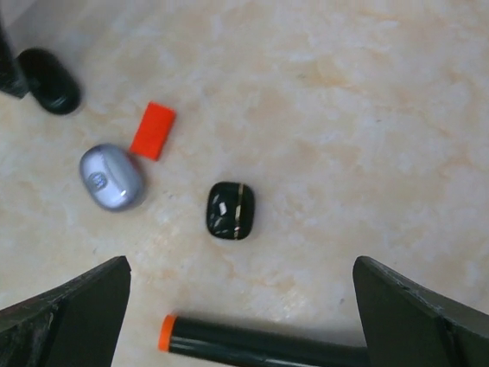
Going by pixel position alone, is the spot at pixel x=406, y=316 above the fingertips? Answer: No.
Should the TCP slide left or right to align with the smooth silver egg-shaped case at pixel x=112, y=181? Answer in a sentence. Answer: With respect to the fingers, the smooth silver egg-shaped case is located on the left.
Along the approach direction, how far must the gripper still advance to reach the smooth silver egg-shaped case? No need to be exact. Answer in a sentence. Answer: Counting only the direction the gripper points, the smooth silver egg-shaped case is ahead of the jaw tips by 0.15 m.
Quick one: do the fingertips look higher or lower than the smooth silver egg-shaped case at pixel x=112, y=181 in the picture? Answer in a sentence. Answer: In the picture, the fingertips appear lower than the smooth silver egg-shaped case at pixel x=112, y=181.
